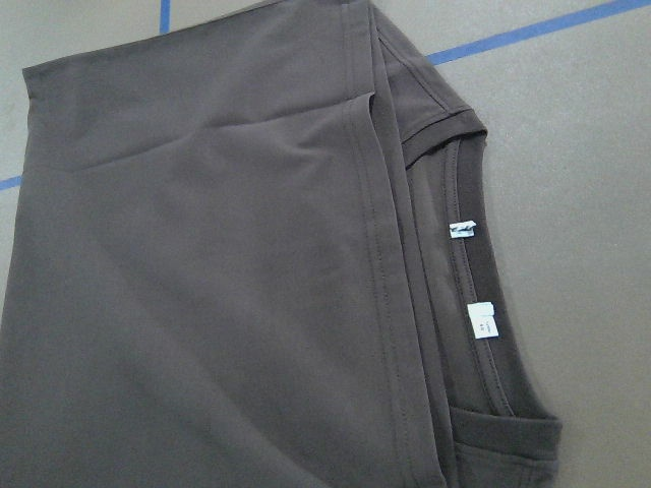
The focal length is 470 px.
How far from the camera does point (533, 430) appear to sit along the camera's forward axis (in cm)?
22.8

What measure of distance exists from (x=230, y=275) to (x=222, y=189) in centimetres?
6.7

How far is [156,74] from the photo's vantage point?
40.5cm

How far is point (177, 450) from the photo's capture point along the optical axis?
0.927 feet

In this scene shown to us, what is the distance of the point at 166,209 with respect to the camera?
350mm

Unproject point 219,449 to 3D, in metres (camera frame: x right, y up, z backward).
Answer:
(-0.063, -0.121, -0.275)

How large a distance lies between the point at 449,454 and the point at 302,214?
0.547 feet

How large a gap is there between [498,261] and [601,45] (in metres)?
0.15

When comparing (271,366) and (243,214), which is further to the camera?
(243,214)

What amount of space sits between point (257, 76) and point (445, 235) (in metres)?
0.20

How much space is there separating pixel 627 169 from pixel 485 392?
0.15 m

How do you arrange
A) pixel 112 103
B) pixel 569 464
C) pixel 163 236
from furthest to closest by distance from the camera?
pixel 112 103 → pixel 163 236 → pixel 569 464

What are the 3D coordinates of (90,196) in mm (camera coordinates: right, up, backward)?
(-190, 37, -378)

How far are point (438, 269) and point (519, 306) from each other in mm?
47

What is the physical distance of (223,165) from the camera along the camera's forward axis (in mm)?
348

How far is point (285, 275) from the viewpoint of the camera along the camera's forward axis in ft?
0.99

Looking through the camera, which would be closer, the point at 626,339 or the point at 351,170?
the point at 626,339

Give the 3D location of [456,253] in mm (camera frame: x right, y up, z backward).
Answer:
(75, -6, -272)

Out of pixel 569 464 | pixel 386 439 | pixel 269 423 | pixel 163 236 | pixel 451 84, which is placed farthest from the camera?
pixel 163 236

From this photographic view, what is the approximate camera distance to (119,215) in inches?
14.25

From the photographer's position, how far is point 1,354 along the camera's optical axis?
1.151 ft

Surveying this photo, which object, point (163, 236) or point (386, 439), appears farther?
point (163, 236)

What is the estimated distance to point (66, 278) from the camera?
0.35 meters
